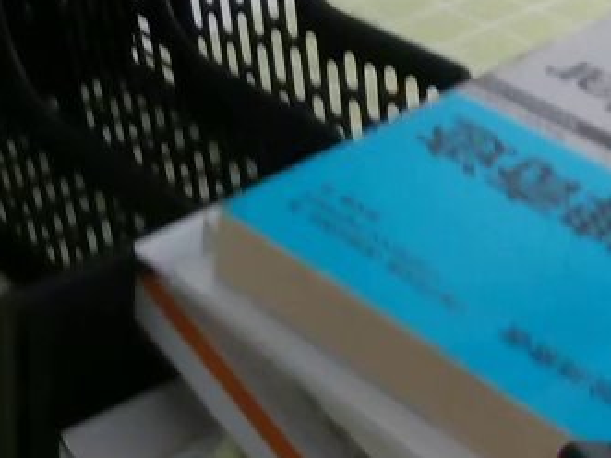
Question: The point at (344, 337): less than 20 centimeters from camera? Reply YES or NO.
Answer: NO

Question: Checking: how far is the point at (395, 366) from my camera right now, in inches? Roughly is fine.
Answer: 11 inches

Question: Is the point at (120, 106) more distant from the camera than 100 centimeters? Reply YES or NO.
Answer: NO

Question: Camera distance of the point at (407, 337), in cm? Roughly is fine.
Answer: 28 centimeters

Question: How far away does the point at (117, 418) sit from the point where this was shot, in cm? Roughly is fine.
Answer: 39 centimeters

